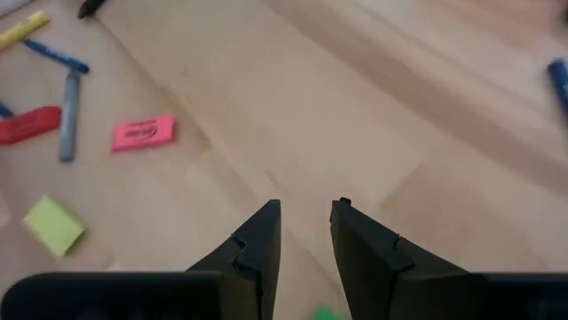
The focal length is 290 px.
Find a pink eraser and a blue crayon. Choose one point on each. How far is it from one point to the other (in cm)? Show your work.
Pink eraser: at (145, 133), depth ≈ 20.4 cm
Blue crayon: at (40, 48), depth ≈ 26.0 cm
Difference in the image plane ≈ 14.8 cm
Depth difference = 26.0 - 20.4 = 5.6 cm
Distance = sqrt(difference in the image plane^2 + depth difference^2) = sqrt(14.8^2 + 5.6^2) = 15.8 cm
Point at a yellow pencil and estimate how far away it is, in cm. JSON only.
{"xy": [38, 19], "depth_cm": 27.4}
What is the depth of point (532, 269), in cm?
14.5
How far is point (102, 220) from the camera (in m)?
0.189
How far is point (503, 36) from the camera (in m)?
0.202
